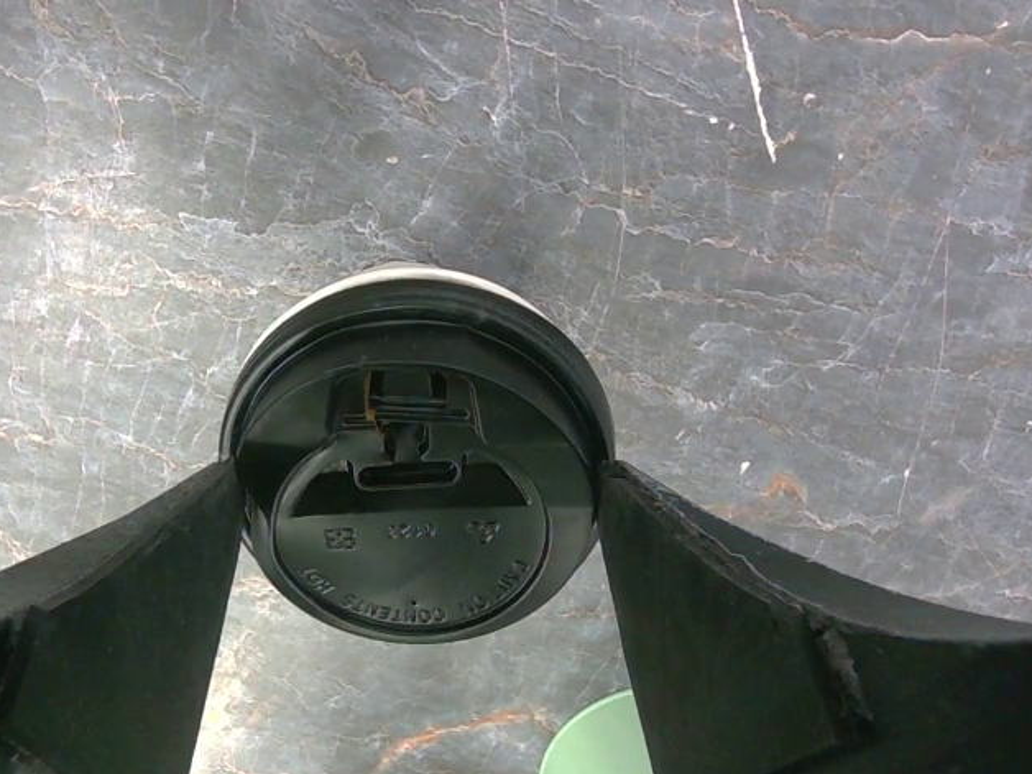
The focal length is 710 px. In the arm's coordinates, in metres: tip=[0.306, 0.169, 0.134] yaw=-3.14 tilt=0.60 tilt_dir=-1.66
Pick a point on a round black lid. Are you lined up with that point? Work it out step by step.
Round black lid: at (414, 492)
Going straight down, the gripper lands at: (417, 476)
Error right in the image ≈ -0.001 m
Error up in the image ≈ -0.002 m
Image right, in the arm's axes = (cos(yaw), sin(yaw)) = (cos(-3.14), sin(-3.14)) = (-1.000, -0.002)
Image up, in the arm's axes = (-sin(yaw), cos(yaw)) = (0.002, -1.000)
Move = error right · image right + error up · image up = -0.001 · (-1.000, -0.002) + (-0.002) · (0.002, -1.000) = (0.001, 0.002) m
Target = tip + move = (0.306, 0.169) + (0.001, 0.002) = (0.307, 0.171) m
Length of the move = √(0.001² + 0.002²) = 0.002 m
Lined up (within 0.02 m)? 0.002 < 0.02, so yes
